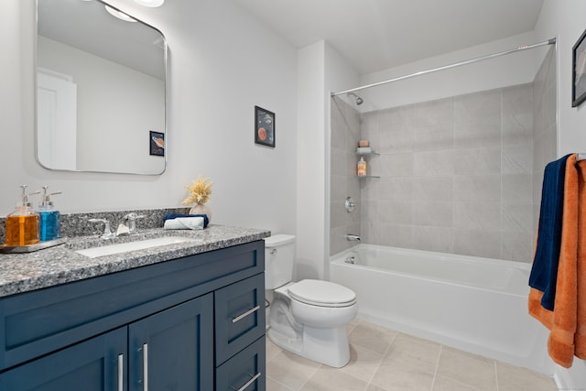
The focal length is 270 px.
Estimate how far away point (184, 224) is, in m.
1.37
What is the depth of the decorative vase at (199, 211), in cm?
153.1
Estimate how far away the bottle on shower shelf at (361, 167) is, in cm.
300.3
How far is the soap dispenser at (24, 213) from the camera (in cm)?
88.2
